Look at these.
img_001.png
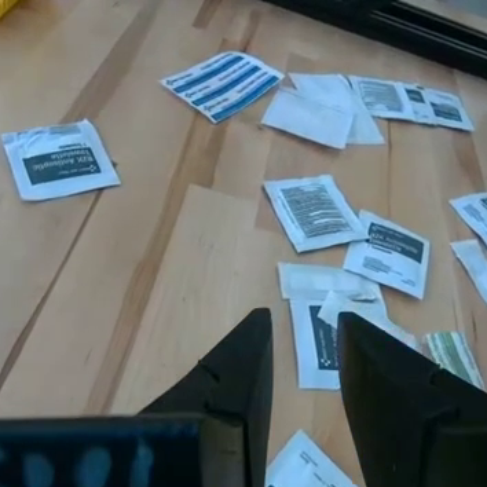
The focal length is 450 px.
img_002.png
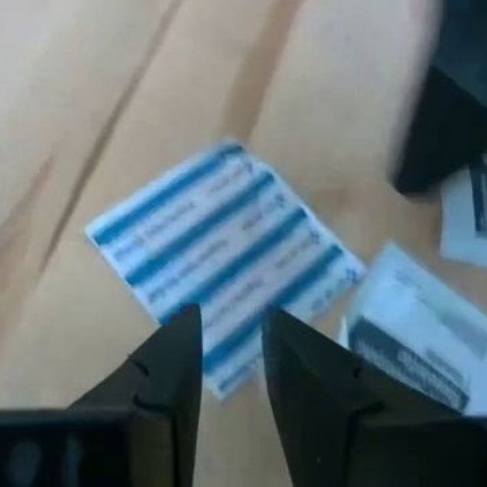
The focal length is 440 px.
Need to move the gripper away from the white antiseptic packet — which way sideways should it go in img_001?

right

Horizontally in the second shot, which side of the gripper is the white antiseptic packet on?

right

